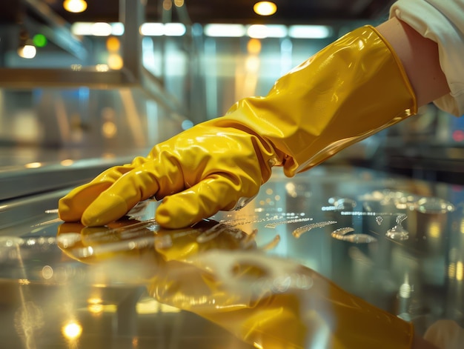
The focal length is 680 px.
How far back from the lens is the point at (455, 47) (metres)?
About 0.514 m.
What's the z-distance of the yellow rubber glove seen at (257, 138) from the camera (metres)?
About 0.535 m.
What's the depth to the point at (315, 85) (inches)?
About 21.2 in.
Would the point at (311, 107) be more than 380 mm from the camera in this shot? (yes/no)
Yes.
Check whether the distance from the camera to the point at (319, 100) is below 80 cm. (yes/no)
Yes.
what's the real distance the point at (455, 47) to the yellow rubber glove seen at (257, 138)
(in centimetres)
About 16.4 cm.
